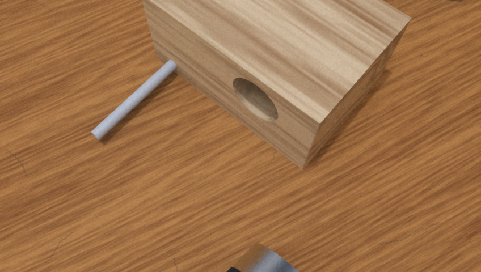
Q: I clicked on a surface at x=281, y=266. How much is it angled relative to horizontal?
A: About 26 degrees.
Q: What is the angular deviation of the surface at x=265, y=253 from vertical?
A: About 44 degrees.
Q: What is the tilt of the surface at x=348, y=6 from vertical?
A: About 90 degrees.
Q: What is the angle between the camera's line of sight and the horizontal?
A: About 65 degrees.
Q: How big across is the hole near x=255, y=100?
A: About 1.2 in.
